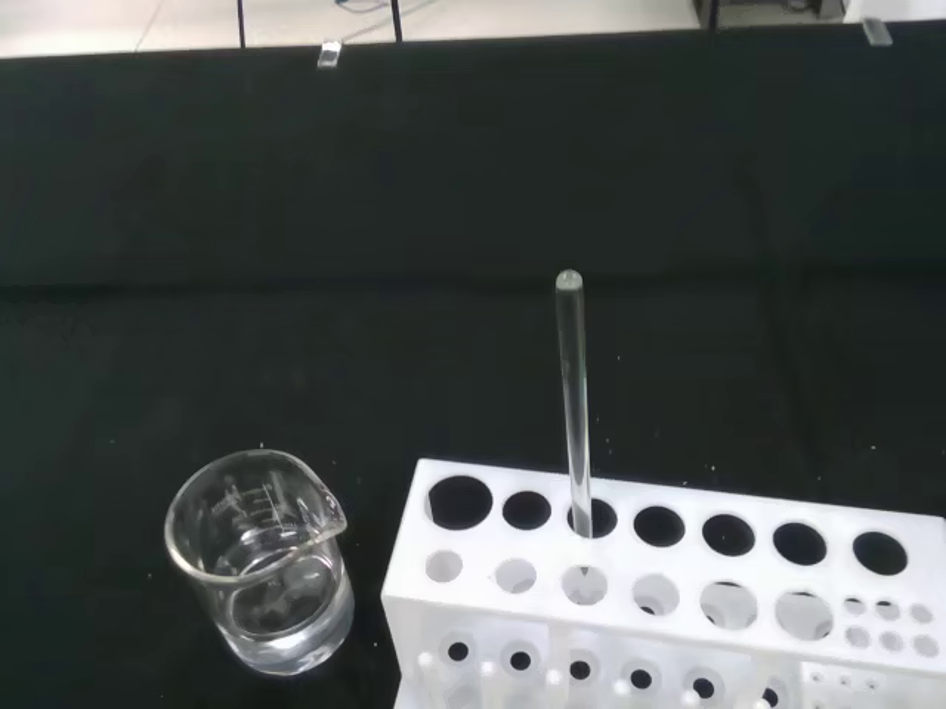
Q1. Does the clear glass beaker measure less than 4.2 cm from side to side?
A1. No

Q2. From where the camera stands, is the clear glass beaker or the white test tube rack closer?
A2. white test tube rack

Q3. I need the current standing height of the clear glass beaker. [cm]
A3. 9.8

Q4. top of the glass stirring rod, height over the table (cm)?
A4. 24.7

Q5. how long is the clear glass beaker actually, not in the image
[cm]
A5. 11.1

